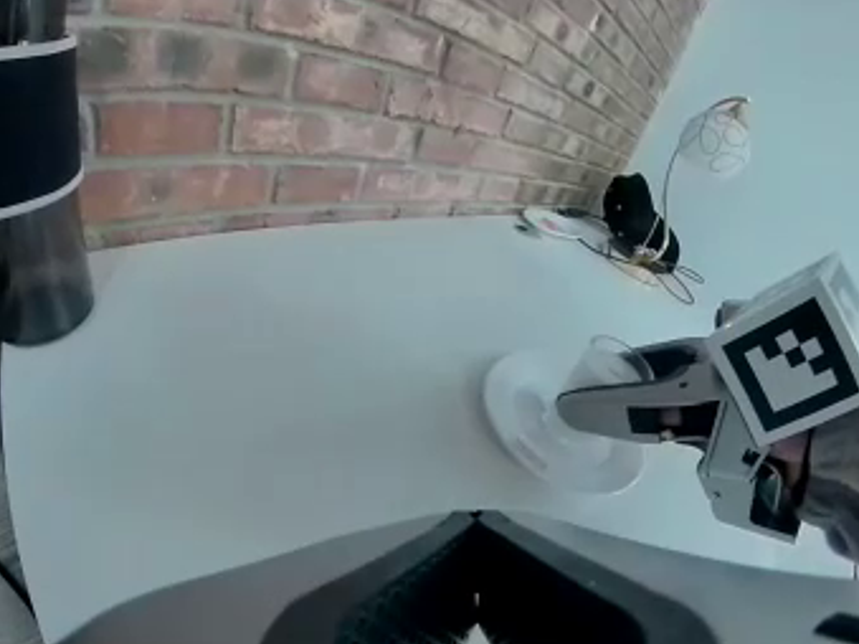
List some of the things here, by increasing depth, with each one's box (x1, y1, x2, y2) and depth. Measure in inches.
- white plate: [484, 350, 644, 494]; 12.8 in
- white wire lamp: [677, 96, 750, 180]; 22.3 in
- white plate: [519, 208, 611, 251]; 35.2 in

